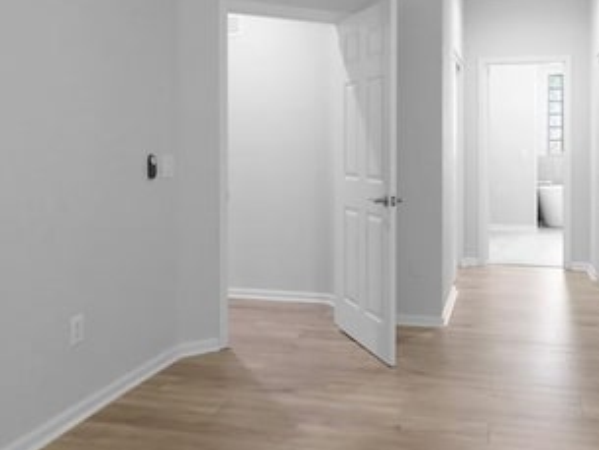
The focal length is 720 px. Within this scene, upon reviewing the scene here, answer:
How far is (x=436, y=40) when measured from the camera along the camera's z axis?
4.81 metres

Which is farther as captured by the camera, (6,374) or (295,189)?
(295,189)

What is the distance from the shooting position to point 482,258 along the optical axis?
736 centimetres

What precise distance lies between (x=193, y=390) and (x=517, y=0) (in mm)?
5219

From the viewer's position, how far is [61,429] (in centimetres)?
321

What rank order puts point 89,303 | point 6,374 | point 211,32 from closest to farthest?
point 6,374 < point 89,303 < point 211,32

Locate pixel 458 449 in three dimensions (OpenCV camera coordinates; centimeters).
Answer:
(65, 90, 298)

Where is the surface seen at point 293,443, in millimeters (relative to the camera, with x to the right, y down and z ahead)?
(-20, 897, 3071)

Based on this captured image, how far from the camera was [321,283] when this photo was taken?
5.62 metres

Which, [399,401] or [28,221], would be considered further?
[399,401]

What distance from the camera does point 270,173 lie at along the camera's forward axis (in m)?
5.61

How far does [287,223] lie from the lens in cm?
561

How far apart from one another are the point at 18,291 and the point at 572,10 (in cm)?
595

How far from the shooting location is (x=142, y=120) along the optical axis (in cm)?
378

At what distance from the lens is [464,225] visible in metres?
7.38

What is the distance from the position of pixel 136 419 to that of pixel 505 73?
8.04 meters

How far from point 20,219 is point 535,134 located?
27.8 ft

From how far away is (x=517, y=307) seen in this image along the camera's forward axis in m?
5.49

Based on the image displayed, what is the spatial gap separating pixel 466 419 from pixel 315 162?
8.76 ft

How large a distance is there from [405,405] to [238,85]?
3.05 metres

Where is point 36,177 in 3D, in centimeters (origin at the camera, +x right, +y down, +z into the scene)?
(-108, -20, 298)

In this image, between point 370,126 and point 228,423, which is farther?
point 370,126

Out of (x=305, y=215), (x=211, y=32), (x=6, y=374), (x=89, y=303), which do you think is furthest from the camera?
(x=305, y=215)
